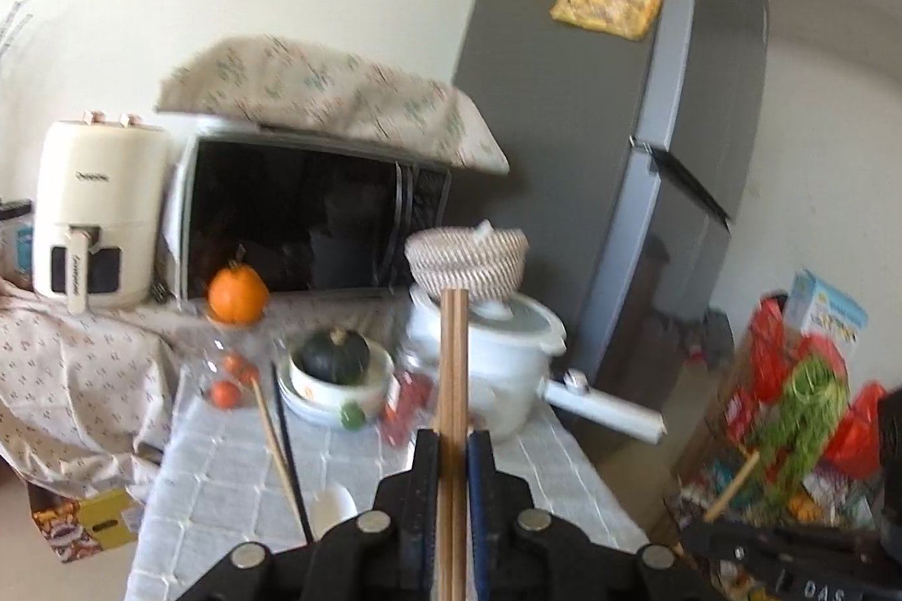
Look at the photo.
### To pick up the dark green squash @ (336, 356), how wide is it across (centimetres)? Tell me briefly.
Close to 9.7 centimeters.

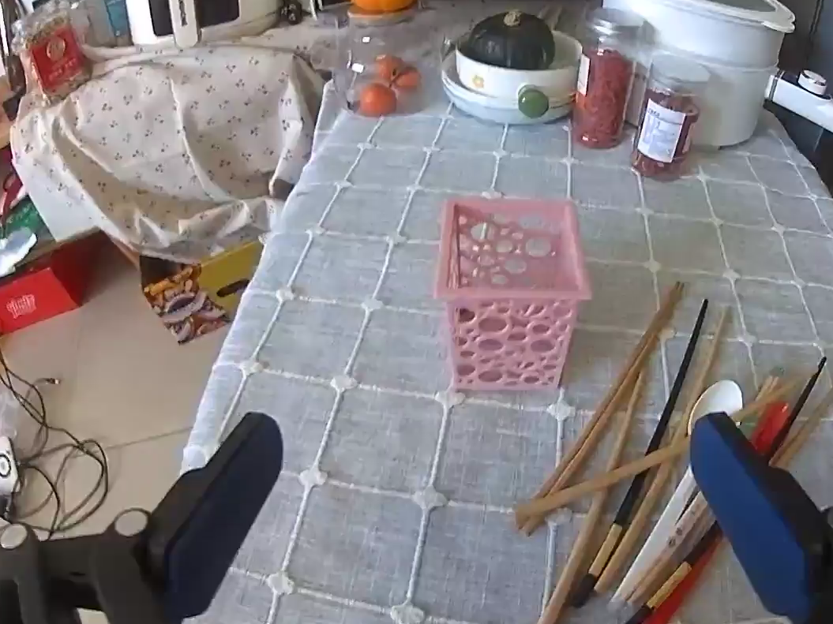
### To pick up the pink lattice holder @ (520, 327), how wide is it across (centimetres)? Tell me briefly.
Close to 7.5 centimeters.

